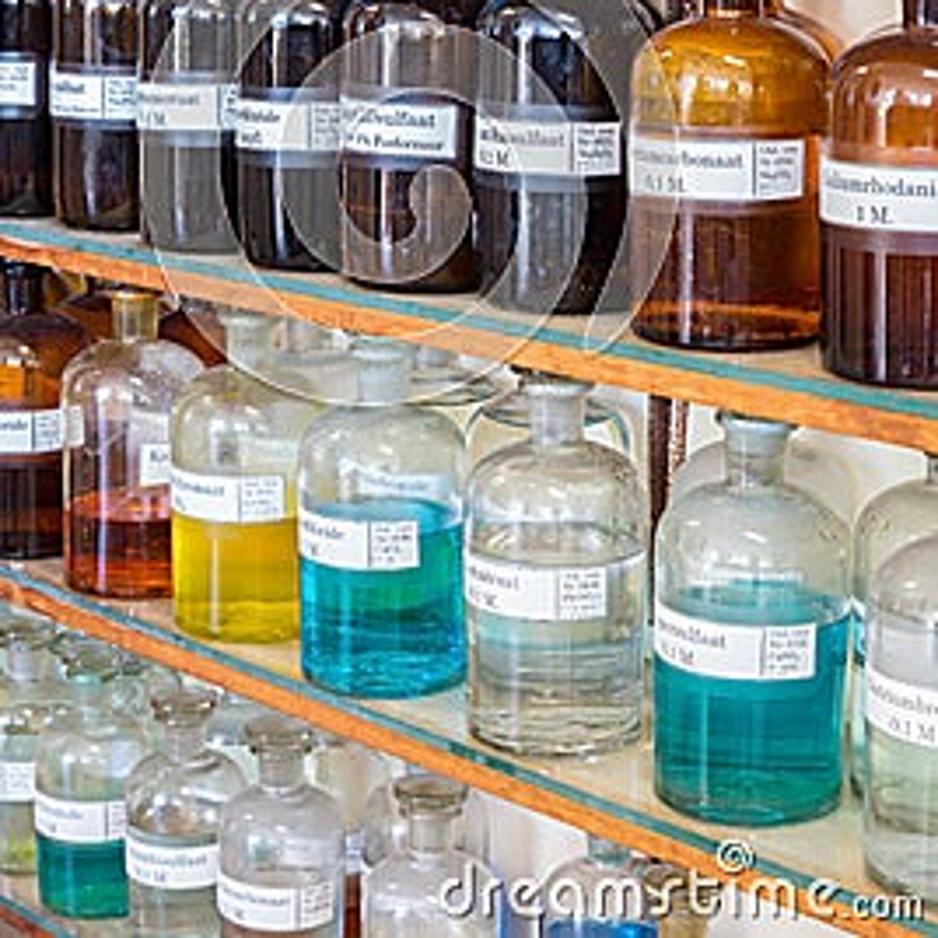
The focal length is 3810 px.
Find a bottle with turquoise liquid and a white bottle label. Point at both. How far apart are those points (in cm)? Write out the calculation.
Bottle with turquoise liquid: pixel (750, 642), depth ≈ 202.1 cm
White bottle label: pixel (715, 169), depth ≈ 200.3 cm
Gap in the image plane ≈ 25.1 cm
Depth gap = 202.1 − 200.3 = 1.8 cm
Straight-line distance = √(gap in the image plane² + depth gap²) = √(25.1² + 1.8²) = 25.2 cm
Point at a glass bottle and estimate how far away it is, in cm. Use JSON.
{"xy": [726, 166], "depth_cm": 200.0}
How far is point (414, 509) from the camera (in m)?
2.256
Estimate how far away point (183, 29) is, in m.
2.337
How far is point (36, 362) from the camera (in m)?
2.555
